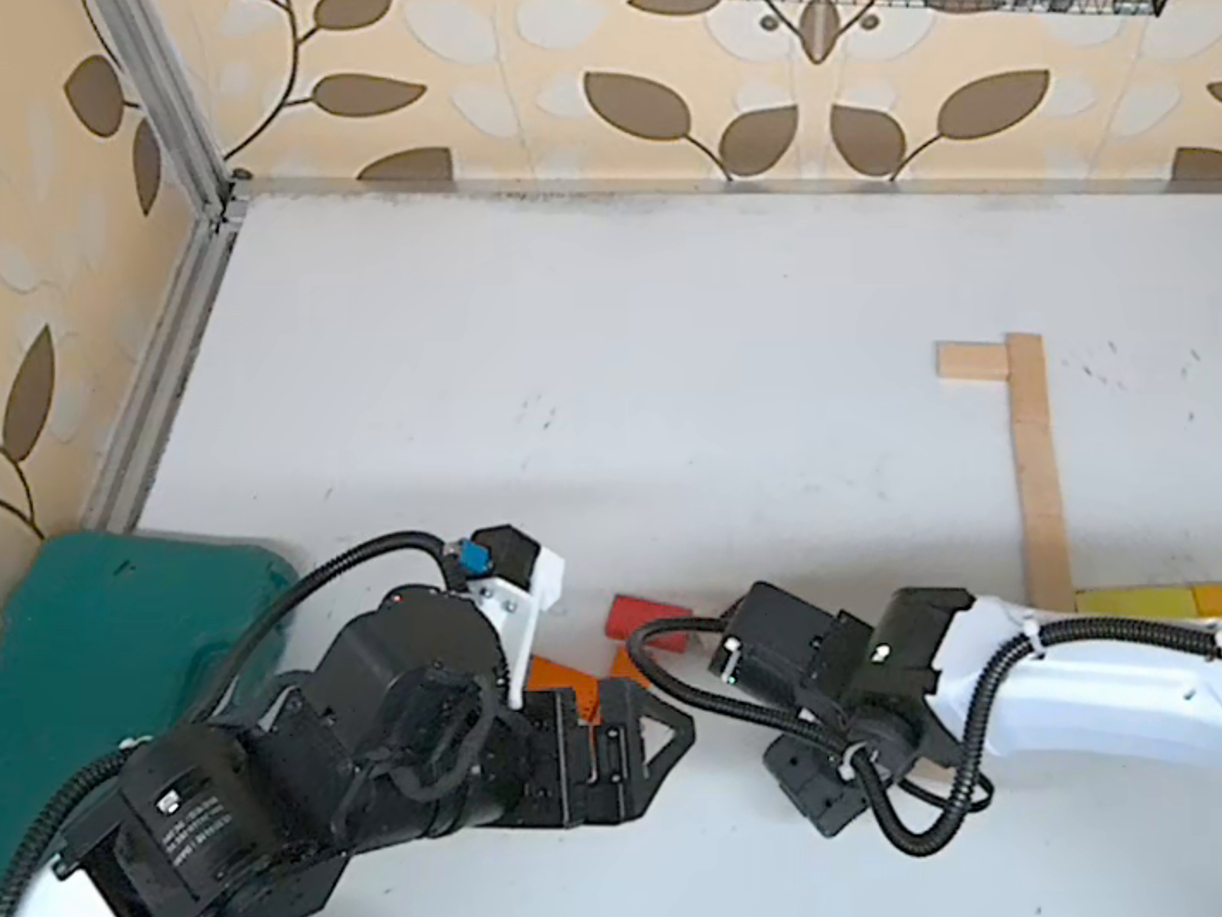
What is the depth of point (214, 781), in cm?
49.6
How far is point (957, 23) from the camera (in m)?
1.128
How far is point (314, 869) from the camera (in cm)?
50.0
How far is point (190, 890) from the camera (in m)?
0.471
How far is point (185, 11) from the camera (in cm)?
111.3
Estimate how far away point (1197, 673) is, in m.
0.518
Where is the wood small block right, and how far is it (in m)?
(959, 362), 1.092 m
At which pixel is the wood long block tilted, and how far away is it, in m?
(1029, 407), 1.063 m
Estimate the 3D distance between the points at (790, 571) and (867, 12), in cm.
48.6
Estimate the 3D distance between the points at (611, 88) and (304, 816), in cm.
79.3
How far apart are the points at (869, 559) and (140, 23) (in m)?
0.769
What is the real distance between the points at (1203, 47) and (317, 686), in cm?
93.7
